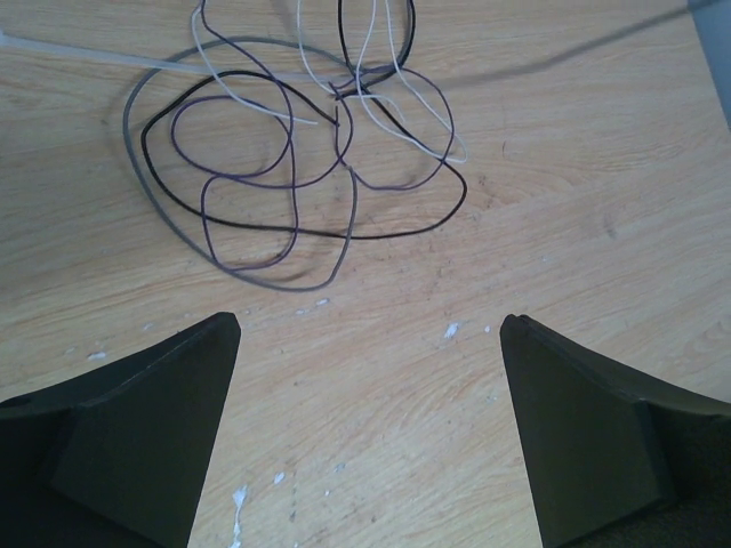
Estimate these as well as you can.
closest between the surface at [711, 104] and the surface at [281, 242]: The surface at [281, 242]
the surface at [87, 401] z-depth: 8 cm
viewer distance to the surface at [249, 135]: 29 cm
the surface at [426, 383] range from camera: 33 cm
